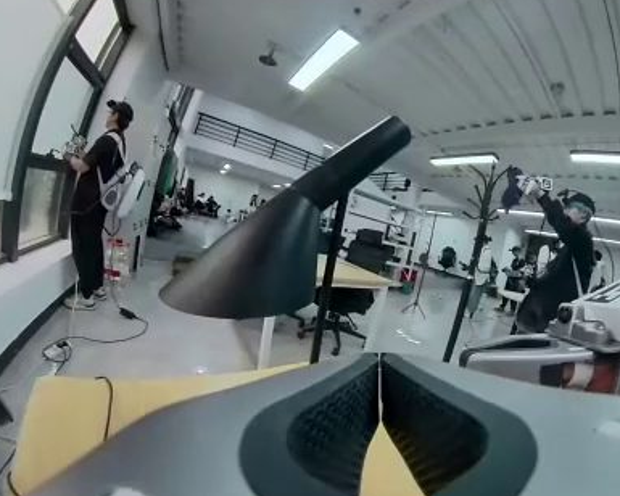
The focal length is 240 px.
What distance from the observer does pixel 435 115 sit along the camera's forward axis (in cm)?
265.7

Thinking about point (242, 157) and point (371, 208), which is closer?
point (371, 208)

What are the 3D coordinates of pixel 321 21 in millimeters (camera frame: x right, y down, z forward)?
(-22, -2034, 1722)

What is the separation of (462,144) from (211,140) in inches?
182.02

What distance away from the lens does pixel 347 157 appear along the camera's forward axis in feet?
0.843

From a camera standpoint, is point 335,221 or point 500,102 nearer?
point 335,221

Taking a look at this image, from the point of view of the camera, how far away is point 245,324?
2.326m

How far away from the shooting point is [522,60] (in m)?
1.189

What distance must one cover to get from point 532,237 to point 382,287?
4.081m

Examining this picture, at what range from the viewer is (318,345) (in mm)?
298

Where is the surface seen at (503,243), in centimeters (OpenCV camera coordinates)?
(359.7, -4.0, 363.6)

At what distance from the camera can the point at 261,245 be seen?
0.726ft

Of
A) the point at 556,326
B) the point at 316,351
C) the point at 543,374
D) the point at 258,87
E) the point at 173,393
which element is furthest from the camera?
the point at 258,87

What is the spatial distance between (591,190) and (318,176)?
5260 millimetres

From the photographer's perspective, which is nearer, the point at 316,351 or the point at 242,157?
the point at 316,351

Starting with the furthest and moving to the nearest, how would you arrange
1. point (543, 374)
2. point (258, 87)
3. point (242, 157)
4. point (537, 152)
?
1. point (242, 157)
2. point (258, 87)
3. point (537, 152)
4. point (543, 374)

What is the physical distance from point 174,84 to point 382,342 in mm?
4964

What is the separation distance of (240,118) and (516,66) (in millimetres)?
4734

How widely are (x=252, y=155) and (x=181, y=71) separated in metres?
2.122

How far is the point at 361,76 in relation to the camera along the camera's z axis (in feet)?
7.898

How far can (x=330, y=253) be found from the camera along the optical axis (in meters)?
0.285

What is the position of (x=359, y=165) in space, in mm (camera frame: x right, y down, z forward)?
(53, -93, 257)

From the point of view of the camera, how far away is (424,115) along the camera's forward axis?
2.750 m
